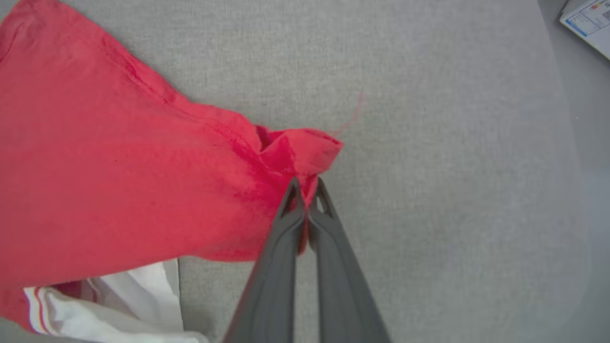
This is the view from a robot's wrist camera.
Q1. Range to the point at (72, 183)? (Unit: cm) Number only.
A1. 17.5

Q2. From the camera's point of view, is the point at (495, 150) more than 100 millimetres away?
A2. Yes

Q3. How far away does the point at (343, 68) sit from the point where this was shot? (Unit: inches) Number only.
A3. 7.7

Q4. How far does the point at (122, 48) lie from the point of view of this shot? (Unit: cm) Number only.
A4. 19.2

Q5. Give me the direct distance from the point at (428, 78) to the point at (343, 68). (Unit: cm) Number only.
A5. 7.5

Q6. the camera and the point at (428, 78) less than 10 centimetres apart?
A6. No

